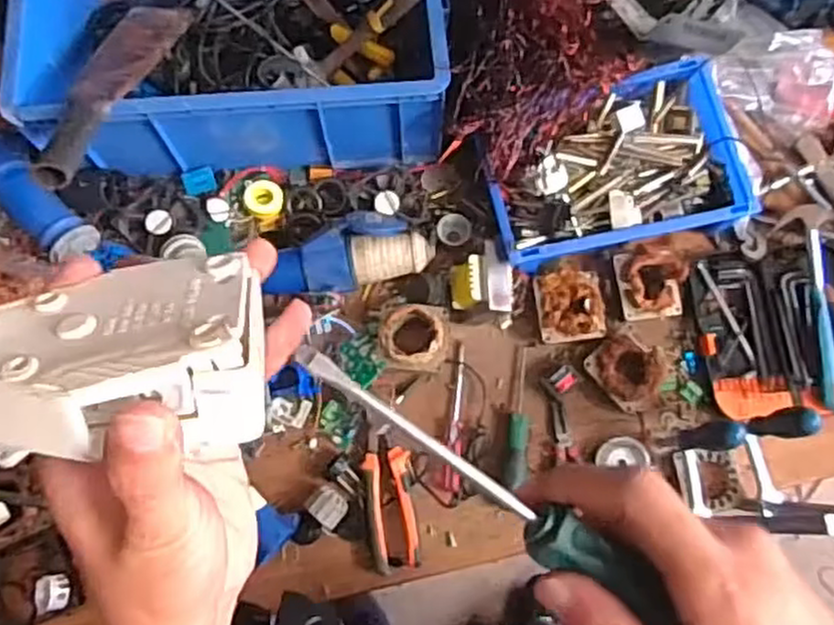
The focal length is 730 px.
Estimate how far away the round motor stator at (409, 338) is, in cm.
87.2
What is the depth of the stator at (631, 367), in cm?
88.1
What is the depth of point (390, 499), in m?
0.823
